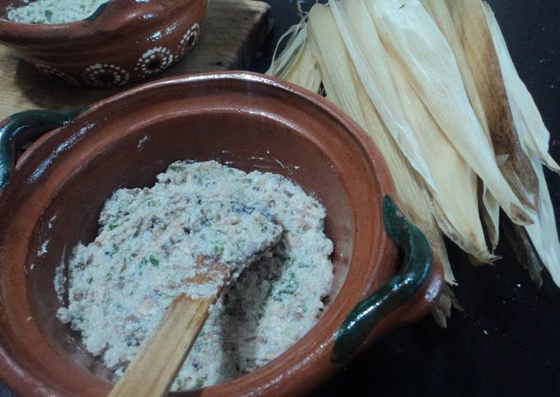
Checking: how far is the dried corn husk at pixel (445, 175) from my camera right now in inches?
21.6

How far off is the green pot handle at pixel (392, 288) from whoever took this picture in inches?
15.1

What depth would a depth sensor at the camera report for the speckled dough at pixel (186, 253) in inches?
18.3

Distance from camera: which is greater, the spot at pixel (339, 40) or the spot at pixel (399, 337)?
spot at pixel (339, 40)

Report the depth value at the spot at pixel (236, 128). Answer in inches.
20.1

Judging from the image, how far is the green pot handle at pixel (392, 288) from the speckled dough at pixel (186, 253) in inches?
5.5

